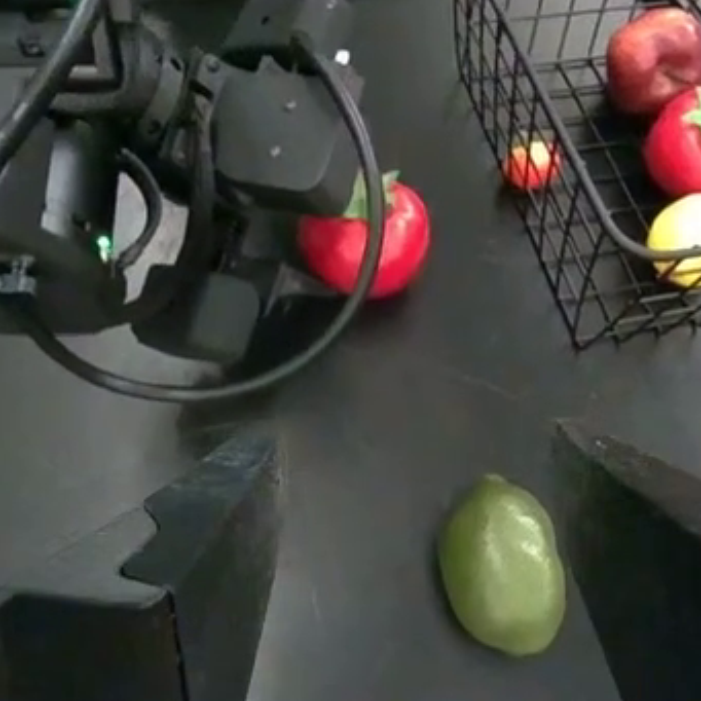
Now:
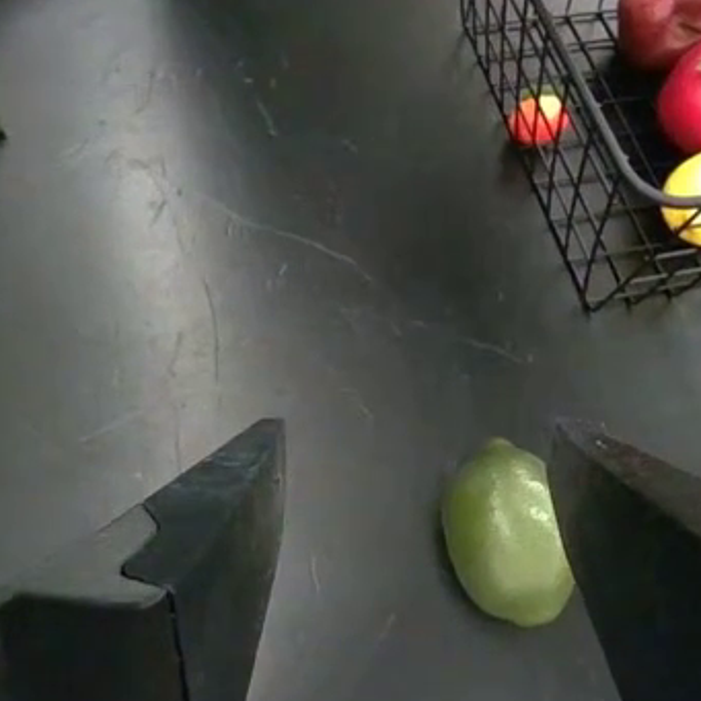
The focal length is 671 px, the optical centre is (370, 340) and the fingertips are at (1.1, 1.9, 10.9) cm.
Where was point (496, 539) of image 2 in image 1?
[489, 572]
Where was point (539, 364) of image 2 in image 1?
[531, 400]
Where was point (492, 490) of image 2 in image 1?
[485, 525]
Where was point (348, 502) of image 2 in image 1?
[346, 534]
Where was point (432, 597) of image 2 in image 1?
[428, 626]
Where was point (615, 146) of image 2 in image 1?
[597, 200]
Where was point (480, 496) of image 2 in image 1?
[473, 531]
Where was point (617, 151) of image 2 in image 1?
[599, 204]
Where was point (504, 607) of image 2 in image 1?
[497, 637]
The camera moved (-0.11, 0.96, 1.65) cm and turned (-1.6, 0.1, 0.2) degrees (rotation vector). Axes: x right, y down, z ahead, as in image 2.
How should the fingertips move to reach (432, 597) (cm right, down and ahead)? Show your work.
In image 1: (428, 626)
Lens distortion: small
With the camera's turn undone = (428, 626) rotated by (1.6, -0.1, -0.2) degrees = (427, 604)
Parallax in y = 604 - 597 = 7 px, too small to triangulate
Depth ≈ 29.7 cm
Right of the camera = (x - centre x) × depth / focal length = (432 - 370) × 29.7 / 671 = 2.7 cm
Down from the camera = (y - centre y) × depth / focal length = (597 - 340) × 29.7 / 671 = 11.4 cm
Offset = (right, down, depth) - fingertips = (2.7, 11.4, 29.7) - (1.1, 1.9, 10.9) = (1.6, 9.5, 18.8) cm
Would closing now pinch that exact spot? no
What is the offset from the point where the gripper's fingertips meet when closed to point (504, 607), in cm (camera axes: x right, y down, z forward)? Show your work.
In image 1: (497, 637)
Lens distortion: small
With the camera's turn undone = (497, 637) rotated by (1.6, -0.1, -0.2) degrees = (495, 614)
Parallax in x = 495 - 504 = -9 px, too small to triangulate
Depth ≈ 27.0 cm
Right of the camera = (x - centre x) × depth / focal length = (504 - 370) × 27.0 / 671 = 5.4 cm
Down from the camera = (y - centre y) × depth / focal length = (607 - 340) × 27.0 / 671 = 10.7 cm
Offset = (right, down, depth) - fingertips = (5.4, 10.7, 27.0) - (1.1, 1.9, 10.9) = (4.3, 8.8, 16.1) cm
Would closing now pinch that exact spot? no
